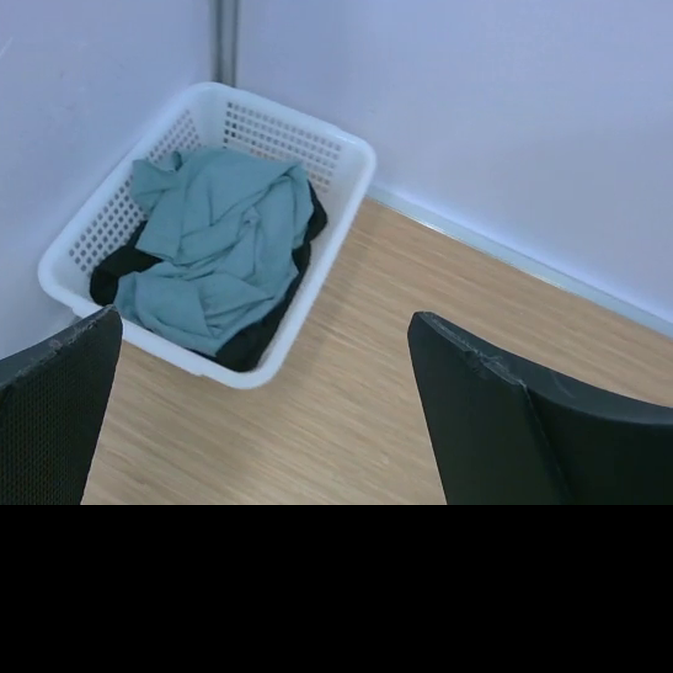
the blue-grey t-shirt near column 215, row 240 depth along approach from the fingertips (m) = 0.31
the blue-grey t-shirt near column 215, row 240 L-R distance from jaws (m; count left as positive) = 0.07
